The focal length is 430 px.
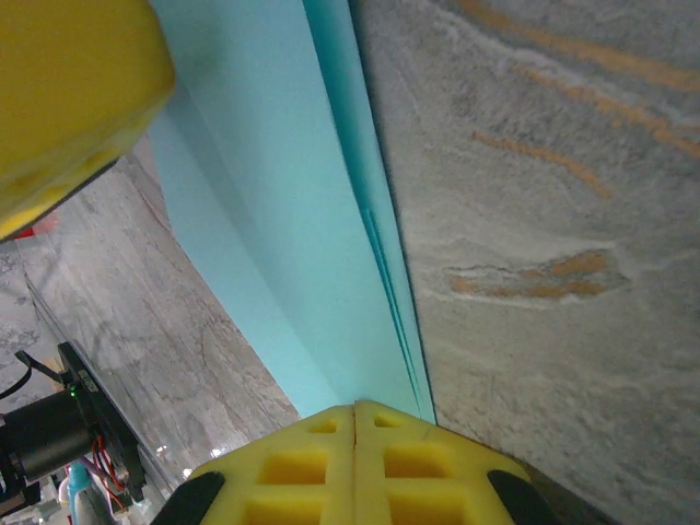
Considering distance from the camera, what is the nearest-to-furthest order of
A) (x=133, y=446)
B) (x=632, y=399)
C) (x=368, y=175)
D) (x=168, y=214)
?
(x=632, y=399)
(x=368, y=175)
(x=168, y=214)
(x=133, y=446)

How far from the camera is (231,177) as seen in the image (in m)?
0.108

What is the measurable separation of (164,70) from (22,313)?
2.272ft

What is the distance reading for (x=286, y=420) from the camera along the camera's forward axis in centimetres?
12.3

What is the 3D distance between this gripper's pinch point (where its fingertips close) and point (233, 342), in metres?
0.058

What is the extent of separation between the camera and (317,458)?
0.232 feet

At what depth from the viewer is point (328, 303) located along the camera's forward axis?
0.092 metres

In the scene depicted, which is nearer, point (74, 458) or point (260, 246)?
point (260, 246)

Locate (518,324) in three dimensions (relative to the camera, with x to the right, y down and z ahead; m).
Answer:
(0.024, 0.009, 0.061)

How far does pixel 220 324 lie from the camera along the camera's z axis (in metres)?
0.138

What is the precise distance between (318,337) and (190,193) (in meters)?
0.063

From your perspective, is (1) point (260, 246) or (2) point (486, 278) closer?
(2) point (486, 278)

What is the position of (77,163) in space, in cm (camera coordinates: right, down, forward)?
(-4.9, -1.8, 7.5)

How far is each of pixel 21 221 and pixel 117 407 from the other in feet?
1.003

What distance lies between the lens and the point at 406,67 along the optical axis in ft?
0.203

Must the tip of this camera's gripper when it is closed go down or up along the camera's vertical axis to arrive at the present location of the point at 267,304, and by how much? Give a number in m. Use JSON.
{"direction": "up", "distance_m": 0.025}

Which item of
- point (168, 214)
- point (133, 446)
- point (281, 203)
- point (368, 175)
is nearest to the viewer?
point (368, 175)

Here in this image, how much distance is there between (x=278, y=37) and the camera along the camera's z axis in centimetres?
8.1

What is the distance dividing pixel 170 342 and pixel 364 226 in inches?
5.51

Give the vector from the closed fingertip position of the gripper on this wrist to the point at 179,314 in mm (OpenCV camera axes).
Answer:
(-67, -16, 71)

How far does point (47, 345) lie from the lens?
0.595 meters

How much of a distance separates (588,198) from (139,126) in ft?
0.247

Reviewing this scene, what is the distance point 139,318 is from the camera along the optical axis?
8.29 inches

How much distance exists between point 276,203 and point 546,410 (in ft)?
0.220

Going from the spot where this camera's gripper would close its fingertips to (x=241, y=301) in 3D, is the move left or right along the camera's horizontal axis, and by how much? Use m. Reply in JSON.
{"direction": "left", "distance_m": 0.033}

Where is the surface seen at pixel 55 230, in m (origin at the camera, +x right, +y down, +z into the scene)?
(-0.220, -0.024, 0.313)

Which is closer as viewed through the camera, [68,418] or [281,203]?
[281,203]
